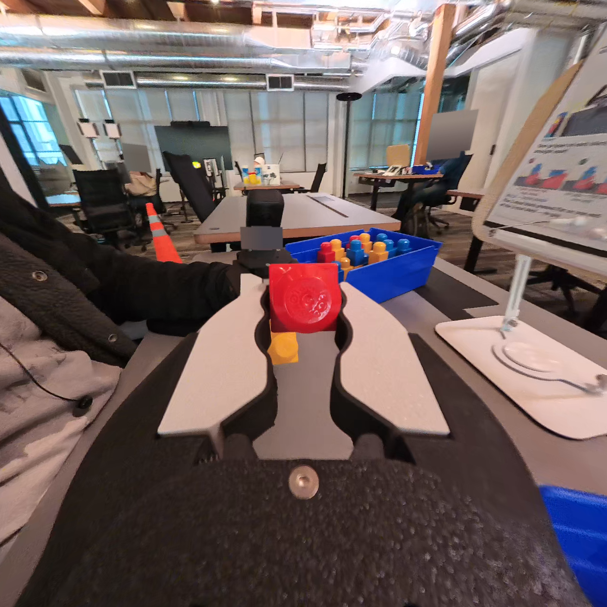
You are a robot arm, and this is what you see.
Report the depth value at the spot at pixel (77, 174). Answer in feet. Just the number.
8.6
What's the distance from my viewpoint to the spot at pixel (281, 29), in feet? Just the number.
13.2
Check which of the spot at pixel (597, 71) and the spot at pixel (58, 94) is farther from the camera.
spot at pixel (58, 94)
